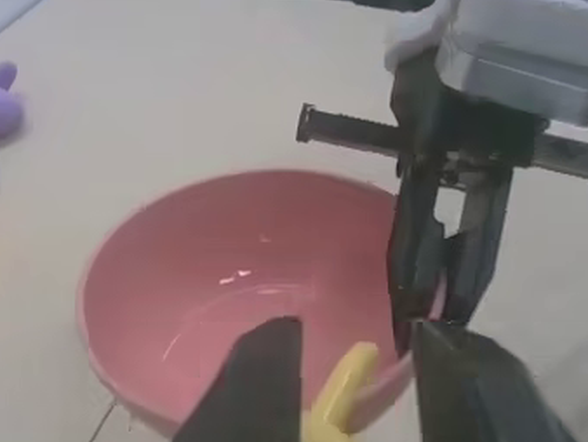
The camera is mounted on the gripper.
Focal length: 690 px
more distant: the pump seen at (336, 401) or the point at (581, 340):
the point at (581, 340)
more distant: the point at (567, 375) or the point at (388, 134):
the point at (567, 375)
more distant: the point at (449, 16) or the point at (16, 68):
the point at (16, 68)
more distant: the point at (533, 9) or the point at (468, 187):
the point at (468, 187)
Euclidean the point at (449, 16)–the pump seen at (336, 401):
11.6cm
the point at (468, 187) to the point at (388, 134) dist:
3.6cm
